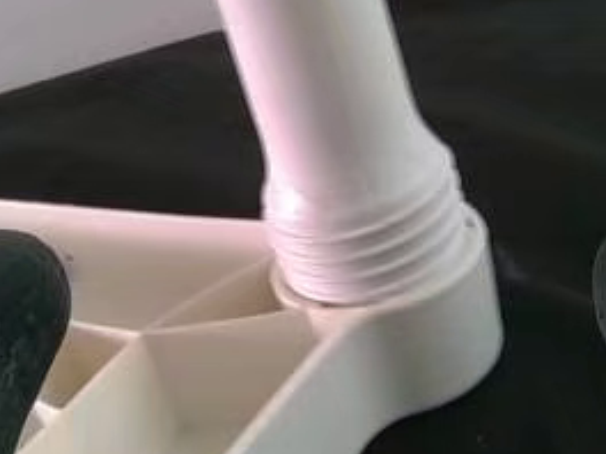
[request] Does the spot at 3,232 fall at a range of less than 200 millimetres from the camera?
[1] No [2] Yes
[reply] 2
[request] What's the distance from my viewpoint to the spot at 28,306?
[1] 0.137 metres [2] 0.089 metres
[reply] 2
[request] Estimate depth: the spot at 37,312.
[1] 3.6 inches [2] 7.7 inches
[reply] 1
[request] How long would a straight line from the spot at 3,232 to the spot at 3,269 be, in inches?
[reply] 0.4 inches
